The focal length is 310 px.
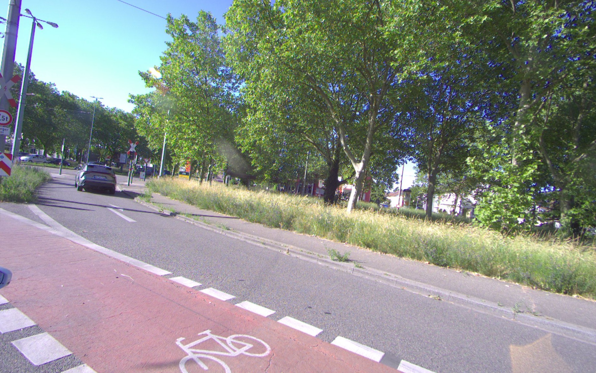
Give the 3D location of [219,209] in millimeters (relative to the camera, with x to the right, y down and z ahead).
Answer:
(-3762, 654, 14471)

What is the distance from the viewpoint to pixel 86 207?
11.8 m

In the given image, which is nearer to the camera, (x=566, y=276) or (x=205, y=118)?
(x=566, y=276)

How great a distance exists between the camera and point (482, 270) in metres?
7.53

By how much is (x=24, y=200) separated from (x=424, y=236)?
43.1ft

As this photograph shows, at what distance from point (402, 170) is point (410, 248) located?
3857 centimetres

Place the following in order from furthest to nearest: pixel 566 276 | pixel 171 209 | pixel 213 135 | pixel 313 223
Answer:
pixel 213 135
pixel 171 209
pixel 313 223
pixel 566 276

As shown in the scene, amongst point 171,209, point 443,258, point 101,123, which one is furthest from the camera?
point 101,123

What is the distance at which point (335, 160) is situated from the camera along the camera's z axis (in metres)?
31.0

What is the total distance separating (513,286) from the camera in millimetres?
6763

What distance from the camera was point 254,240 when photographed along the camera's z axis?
9132 mm

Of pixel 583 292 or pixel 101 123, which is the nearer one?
pixel 583 292

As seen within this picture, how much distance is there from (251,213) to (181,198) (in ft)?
22.8

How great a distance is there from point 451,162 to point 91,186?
3250cm

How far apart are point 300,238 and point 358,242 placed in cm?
185

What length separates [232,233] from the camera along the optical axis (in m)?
9.86

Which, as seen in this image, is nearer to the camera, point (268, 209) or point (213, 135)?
point (268, 209)

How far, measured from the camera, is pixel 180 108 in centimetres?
2571

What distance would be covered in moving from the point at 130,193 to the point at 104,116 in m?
72.6

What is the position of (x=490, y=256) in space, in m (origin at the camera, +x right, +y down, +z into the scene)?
(4.87, 1.52, 7.82)

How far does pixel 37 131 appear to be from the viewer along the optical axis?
60.4 m

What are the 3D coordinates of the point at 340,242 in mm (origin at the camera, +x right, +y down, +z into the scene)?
(1327, 1484, 9874)

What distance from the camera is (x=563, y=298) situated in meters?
6.18
